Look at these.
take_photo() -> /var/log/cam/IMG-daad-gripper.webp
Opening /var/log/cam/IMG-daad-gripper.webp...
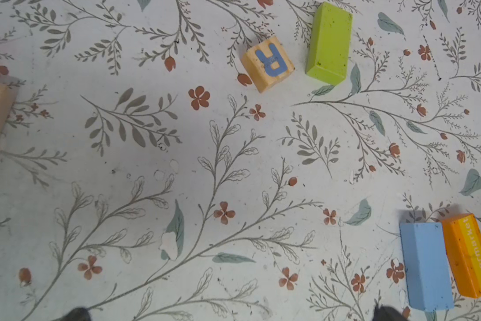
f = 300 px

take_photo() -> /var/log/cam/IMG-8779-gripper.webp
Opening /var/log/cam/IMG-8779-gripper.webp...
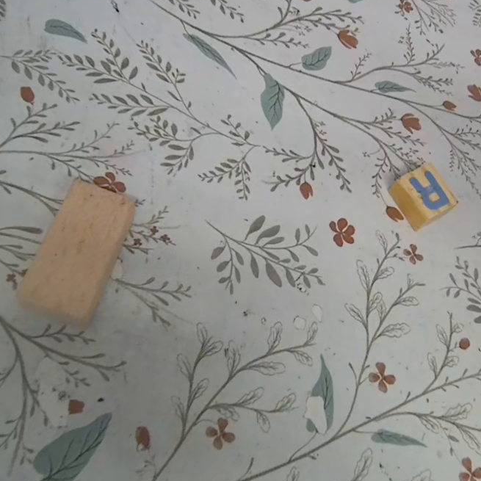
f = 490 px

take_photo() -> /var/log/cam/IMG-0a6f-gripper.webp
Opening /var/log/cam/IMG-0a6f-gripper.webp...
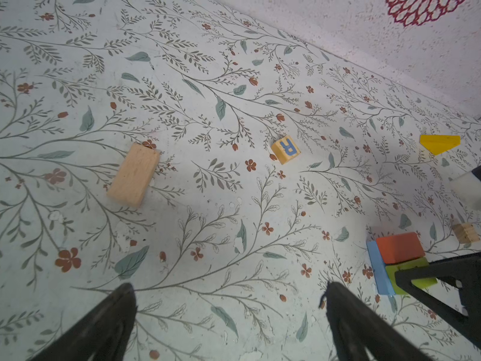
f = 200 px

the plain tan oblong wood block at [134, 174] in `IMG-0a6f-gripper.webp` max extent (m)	0.062
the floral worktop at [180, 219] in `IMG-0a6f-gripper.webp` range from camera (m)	0.216
